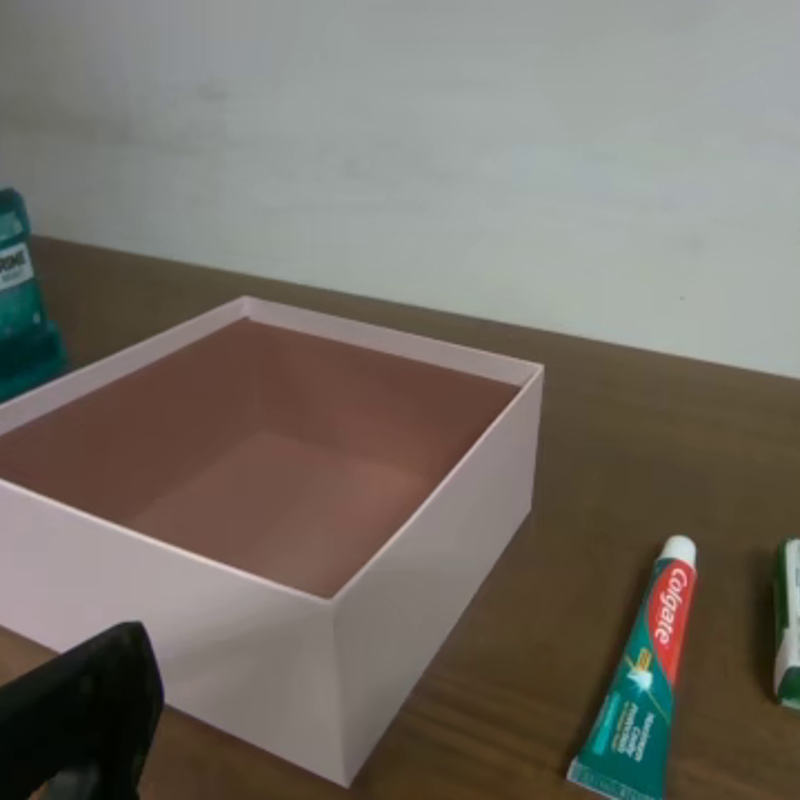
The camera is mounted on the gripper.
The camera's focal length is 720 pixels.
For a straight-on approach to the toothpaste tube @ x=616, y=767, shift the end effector 0.04m right and 0.16m down.
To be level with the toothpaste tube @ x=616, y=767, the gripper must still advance 0.11m.
